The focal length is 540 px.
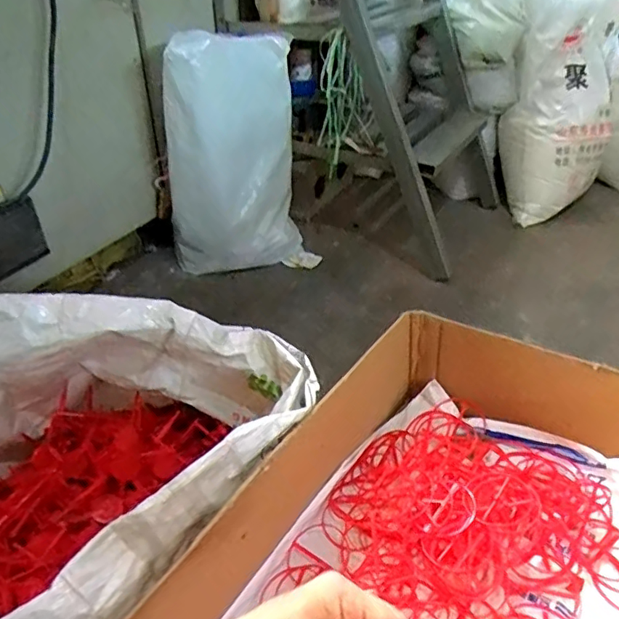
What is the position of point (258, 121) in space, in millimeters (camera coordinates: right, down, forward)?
(-129, -473, 1352)

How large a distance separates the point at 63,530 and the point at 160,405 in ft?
0.881

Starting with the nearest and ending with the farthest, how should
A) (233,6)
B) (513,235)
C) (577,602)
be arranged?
(577,602) → (233,6) → (513,235)

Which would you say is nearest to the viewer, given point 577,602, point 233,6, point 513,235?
point 577,602

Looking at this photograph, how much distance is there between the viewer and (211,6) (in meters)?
1.413

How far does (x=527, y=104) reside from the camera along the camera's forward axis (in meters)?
1.635

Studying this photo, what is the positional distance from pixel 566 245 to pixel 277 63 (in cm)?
97.9

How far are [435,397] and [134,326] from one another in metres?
0.502

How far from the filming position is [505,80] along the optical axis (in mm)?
1673

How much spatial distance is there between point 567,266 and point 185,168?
3.575ft

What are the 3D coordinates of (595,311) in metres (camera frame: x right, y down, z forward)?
(0.737, 0.005, 1.386)

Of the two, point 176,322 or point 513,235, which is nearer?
point 176,322

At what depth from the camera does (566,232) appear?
1.638 m

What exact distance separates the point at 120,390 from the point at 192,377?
199 mm

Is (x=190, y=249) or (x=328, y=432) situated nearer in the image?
(x=328, y=432)

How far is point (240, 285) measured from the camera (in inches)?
56.80

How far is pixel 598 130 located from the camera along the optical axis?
1601 mm

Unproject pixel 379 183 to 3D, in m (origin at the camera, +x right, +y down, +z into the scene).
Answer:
(0.252, -0.454, 1.935)

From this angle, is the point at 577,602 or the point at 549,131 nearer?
the point at 577,602

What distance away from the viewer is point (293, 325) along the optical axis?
1.335 m

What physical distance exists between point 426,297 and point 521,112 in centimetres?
70.3

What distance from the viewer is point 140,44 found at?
1293mm

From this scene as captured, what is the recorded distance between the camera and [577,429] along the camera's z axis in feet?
2.738
